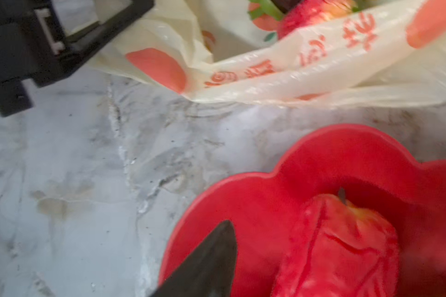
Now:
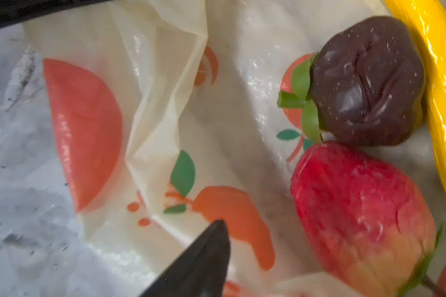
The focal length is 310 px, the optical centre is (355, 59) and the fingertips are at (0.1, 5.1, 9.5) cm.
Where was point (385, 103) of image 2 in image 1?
out of view
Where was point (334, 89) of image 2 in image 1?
out of view
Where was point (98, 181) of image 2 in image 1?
[181, 81]
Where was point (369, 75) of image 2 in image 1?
out of view
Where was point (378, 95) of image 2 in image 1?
out of view
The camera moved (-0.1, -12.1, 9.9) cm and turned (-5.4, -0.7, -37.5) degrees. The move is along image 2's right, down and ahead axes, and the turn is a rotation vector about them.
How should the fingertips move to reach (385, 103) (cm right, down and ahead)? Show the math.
Same point in image 1: out of view, so can't triangulate
Depth ≈ 13.0 cm
Right of the camera ≈ 1.3 cm
Down from the camera ≈ 1.7 cm
Offset = (right, down, depth) - fingertips = (1.3, 1.7, 13.0) - (0.1, 5.1, 9.5) = (1.2, -3.4, 3.5) cm
Between the fingers? no
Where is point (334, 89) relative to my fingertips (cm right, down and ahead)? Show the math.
Same point in image 1: out of view, so can't triangulate
Depth ≈ 13.4 cm
Right of the camera = (x - centre x) * depth / focal length = (334 - 355) * 13.4 / 310 = -0.9 cm
Down from the camera = (y - centre y) * depth / focal length = (89 - 59) * 13.4 / 310 = 1.3 cm
Offset = (right, down, depth) - fingertips = (-0.9, 1.3, 13.4) - (0.1, 5.1, 9.5) = (-1.0, -3.8, 3.9) cm
Between the fingers? no
